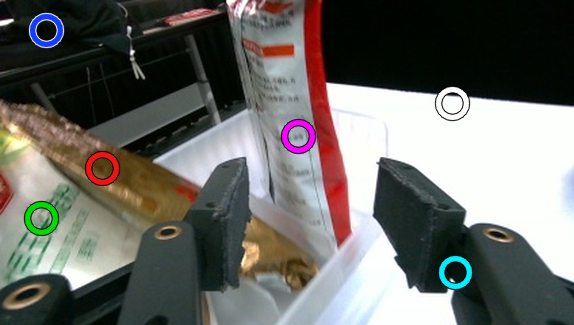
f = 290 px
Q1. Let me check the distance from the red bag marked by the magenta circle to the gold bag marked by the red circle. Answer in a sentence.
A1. The straight-line distance between the red bag marked by the magenta circle and the gold bag marked by the red circle is 10.4 centimetres.

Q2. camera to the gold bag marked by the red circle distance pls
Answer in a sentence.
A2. The photo places the gold bag marked by the red circle at a depth of 15.2 centimetres.

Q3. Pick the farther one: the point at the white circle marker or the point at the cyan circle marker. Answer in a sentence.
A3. Measured from the camera, the farther of the point at the white circle marker and the point at the cyan circle marker is the point at the white circle marker.

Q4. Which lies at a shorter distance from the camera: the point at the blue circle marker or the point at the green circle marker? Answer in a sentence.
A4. Of the point at the blue circle marker and the point at the green circle marker, nearest the camera position is the point at the green circle marker.

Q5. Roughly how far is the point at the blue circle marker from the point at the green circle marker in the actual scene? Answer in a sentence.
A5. The distance of the point at the blue circle marker from the point at the green circle marker is about 100.9 centimetres.

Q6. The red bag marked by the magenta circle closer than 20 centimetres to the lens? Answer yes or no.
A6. Yes

